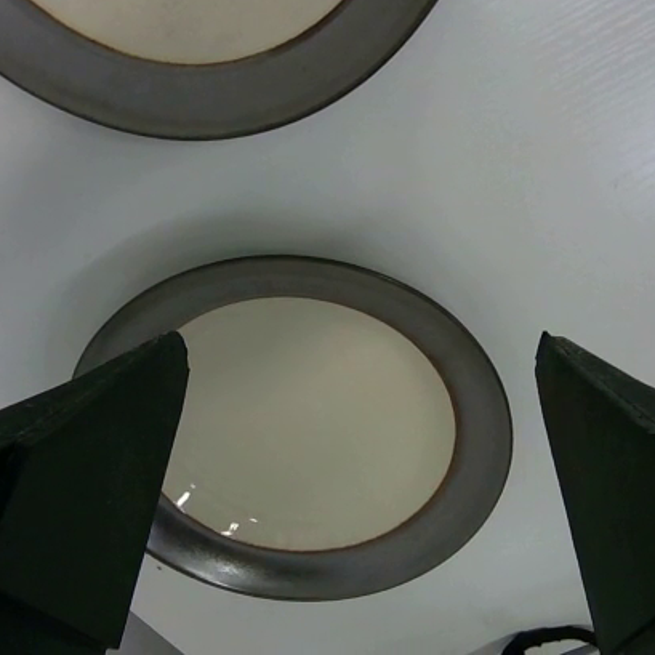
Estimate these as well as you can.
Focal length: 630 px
To bring the tool in line with the grey-rimmed plate at [397, 558], nudge it right.
In the pointing direction, the distance still to close between the jaws and the grey-rimmed plate at [397, 558] is 22 mm.
